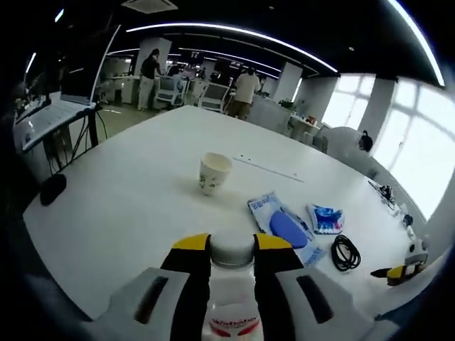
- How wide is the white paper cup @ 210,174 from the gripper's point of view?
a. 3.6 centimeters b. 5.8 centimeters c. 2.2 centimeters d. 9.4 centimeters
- b.
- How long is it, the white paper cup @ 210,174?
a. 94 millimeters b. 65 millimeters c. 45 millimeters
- a.
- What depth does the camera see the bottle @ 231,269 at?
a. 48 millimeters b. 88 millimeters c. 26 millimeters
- b.
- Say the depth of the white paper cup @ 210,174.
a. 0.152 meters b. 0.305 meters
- b.
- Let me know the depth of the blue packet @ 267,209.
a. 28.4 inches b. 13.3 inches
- b.
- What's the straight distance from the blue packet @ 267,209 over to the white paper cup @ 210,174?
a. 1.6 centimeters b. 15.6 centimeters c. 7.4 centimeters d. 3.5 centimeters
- b.
